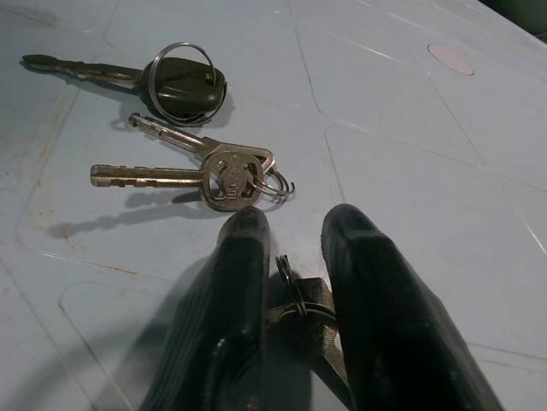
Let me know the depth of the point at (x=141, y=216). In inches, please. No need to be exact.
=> 4 in
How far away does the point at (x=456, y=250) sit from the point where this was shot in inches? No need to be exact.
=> 6 in
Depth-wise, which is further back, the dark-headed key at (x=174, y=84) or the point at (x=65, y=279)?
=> The dark-headed key at (x=174, y=84)
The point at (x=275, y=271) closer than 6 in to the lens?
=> Yes
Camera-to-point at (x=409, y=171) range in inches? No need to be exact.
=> 7 in
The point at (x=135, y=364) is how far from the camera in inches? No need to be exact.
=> 3 in
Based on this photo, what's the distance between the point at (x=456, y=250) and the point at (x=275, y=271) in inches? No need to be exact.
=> 3 in
